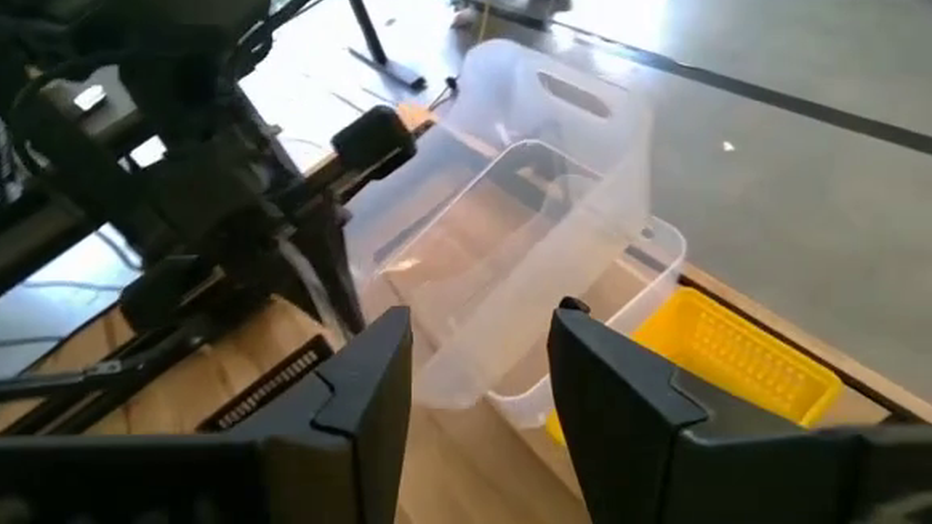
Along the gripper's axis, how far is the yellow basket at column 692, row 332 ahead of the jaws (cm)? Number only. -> 28.2
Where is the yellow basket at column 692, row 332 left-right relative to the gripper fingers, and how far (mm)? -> right 206
